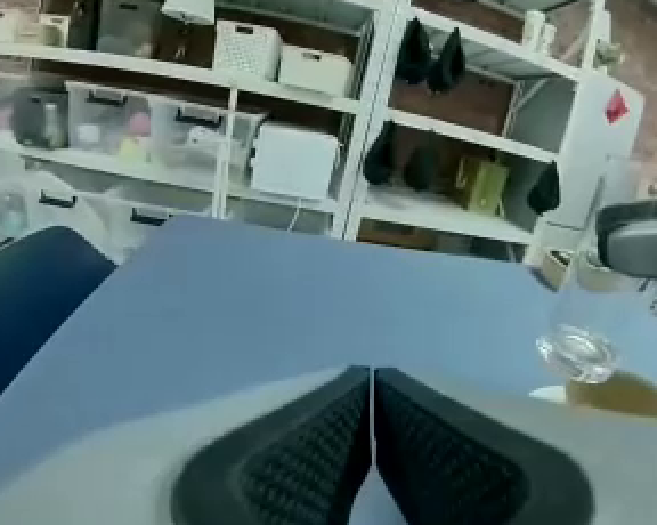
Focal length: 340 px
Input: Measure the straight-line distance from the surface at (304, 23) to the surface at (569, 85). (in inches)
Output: About 56 inches.
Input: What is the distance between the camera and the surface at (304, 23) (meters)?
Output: About 1.58 meters.
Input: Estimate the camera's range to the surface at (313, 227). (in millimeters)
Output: About 1516 millimeters.
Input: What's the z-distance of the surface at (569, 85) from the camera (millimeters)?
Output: About 1296 millimeters.
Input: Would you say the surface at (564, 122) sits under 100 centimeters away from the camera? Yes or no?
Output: No.
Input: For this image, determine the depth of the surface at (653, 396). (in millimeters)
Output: About 198 millimeters.
